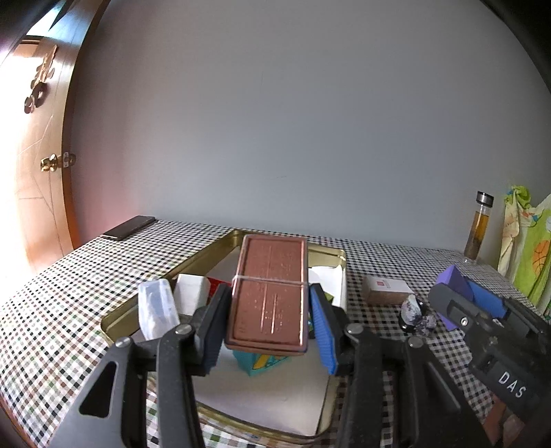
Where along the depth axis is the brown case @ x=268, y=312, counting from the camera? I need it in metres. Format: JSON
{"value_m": 0.103}
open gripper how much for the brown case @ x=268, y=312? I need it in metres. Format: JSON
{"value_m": 0.041}
